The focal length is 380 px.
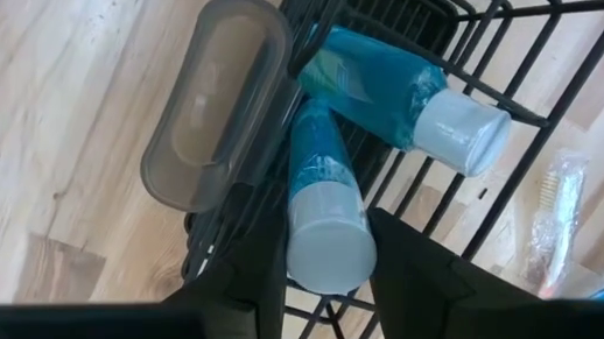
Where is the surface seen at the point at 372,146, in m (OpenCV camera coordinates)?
(0.038, -0.013, 0.204)

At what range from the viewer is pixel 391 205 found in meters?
0.225

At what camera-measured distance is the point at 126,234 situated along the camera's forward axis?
20.1cm

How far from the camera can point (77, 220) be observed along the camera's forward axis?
0.634 feet

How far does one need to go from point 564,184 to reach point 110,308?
0.852 feet

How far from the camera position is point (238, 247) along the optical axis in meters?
0.079

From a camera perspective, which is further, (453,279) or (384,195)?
(384,195)

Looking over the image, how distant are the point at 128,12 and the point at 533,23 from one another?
0.209 metres

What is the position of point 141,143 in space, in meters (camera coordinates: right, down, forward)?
(-0.080, -0.013, 0.187)

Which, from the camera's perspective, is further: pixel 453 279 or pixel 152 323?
pixel 453 279

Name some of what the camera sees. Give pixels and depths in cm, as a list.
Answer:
- blue tube (323,206): 9.2 cm

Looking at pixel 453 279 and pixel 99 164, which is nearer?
pixel 453 279

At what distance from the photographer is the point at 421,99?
0.119 metres

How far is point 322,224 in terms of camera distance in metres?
0.088

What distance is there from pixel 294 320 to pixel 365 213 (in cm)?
16.5

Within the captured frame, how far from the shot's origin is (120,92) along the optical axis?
0.581 feet

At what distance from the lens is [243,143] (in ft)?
0.335
